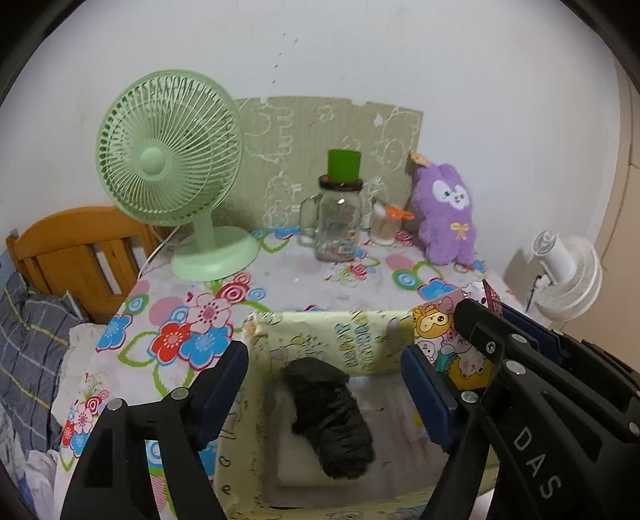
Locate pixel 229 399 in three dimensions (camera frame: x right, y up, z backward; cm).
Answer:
(-3.7, -4.8, -8.6)

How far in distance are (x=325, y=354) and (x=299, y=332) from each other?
0.04m

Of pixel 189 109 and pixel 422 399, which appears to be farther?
pixel 189 109

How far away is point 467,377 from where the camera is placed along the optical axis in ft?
0.34

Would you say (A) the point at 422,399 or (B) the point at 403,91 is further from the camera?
(B) the point at 403,91

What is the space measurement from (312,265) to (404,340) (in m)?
0.25

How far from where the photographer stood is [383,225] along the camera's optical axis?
1.537 feet

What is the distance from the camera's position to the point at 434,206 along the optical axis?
1.402 ft

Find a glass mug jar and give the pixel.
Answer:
[339,223]

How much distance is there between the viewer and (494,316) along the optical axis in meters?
0.09

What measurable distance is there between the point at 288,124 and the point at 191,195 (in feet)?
0.85

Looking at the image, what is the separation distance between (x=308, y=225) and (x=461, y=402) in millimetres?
490

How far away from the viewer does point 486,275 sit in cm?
43.0

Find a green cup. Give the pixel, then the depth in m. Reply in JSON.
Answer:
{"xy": [343, 165], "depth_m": 0.345}

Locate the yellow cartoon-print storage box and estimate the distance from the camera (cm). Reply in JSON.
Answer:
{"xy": [359, 339], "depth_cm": 20.4}

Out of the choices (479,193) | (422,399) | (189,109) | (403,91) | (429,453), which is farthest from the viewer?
(479,193)

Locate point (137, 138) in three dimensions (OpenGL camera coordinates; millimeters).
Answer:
(-220, 167, -193)

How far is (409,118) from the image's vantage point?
409 millimetres

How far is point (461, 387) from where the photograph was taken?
103 millimetres

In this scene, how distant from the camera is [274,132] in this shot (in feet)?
1.36

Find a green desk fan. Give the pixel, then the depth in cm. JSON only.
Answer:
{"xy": [172, 167], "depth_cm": 22.8}
